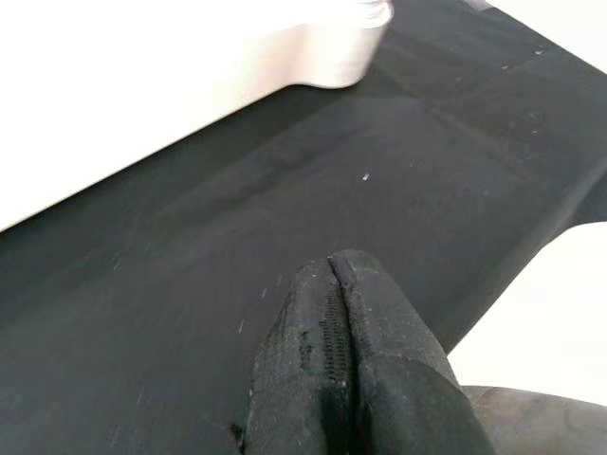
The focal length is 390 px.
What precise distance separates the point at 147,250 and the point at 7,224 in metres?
0.055

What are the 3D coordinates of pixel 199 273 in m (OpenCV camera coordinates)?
(-0.047, 0.020, 0.170)

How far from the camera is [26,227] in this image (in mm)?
168

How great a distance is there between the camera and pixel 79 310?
0.152 metres

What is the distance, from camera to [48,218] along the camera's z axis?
17.3 cm

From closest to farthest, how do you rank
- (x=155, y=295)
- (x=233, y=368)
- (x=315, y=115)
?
1. (x=233, y=368)
2. (x=155, y=295)
3. (x=315, y=115)

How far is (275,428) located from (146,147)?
0.166 metres

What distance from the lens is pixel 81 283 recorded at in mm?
160

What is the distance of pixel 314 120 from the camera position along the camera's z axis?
0.818 feet

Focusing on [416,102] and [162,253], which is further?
[416,102]

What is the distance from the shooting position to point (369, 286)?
7.2 cm

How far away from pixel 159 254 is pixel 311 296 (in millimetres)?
125

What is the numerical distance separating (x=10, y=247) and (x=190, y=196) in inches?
3.07

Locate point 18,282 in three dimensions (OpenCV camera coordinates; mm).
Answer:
(-117, 23, 155)

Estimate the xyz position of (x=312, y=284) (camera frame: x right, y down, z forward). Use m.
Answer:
(0.001, 0.011, 0.074)

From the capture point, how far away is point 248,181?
8.29 inches

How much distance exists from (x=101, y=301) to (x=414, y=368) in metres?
0.143

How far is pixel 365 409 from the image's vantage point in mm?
54

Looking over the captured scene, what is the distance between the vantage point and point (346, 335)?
0.063 meters

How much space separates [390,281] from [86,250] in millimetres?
146

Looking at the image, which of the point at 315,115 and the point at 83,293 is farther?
the point at 315,115

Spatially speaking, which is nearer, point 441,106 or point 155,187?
point 155,187

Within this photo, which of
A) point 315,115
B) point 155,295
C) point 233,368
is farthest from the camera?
point 315,115
